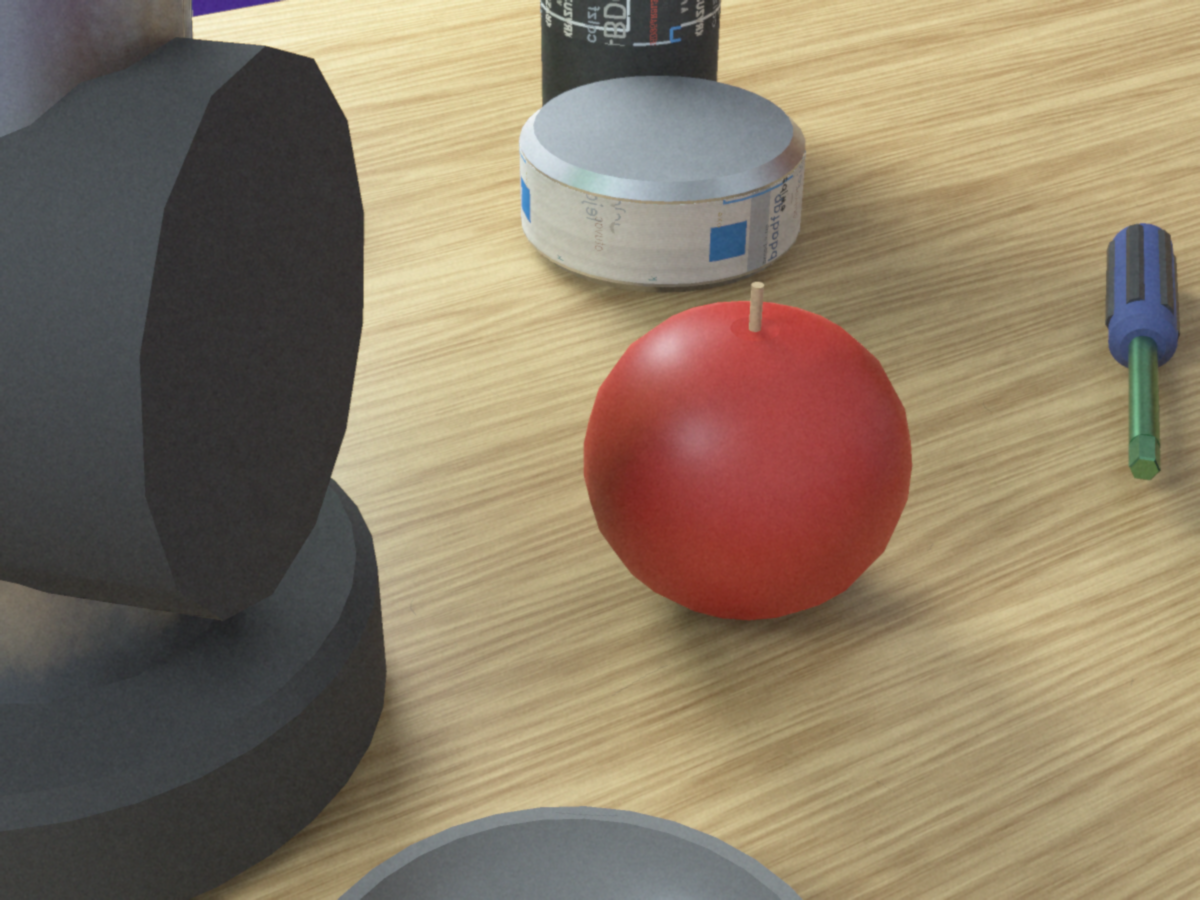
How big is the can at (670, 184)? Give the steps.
Physical size ≈ 8.2 cm
Edges: (520, 184), (802, 184)
Apparent size = 802 - 520 = 282 px
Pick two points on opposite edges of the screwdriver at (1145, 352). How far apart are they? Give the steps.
Physical size ≈ 1.6 cm
Edges: (1110, 352), (1174, 352)
Apparent size = 1174 - 1110 = 64 px
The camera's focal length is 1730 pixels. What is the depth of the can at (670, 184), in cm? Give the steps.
Distance from the camera = focal length · physical size / apparent size = 1730 · 8.2 / 282 = 50.3 cm
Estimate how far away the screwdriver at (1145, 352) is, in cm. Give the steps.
Distance from the camera = focal length · physical size / apparent size = 1730 · 1.6 / 64 = 43.2 cm
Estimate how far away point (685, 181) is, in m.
0.48
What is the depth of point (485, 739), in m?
0.35
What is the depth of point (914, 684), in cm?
36.1
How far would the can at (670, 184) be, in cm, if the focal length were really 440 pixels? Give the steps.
Distance from the camera = focal length · physical size / apparent size = 440 · 8.2 / 282 = 12.8 cm
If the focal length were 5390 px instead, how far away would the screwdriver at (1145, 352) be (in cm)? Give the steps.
Distance from the camera = focal length · physical size / apparent size = 5390 · 1.6 / 64 = 134.8 cm
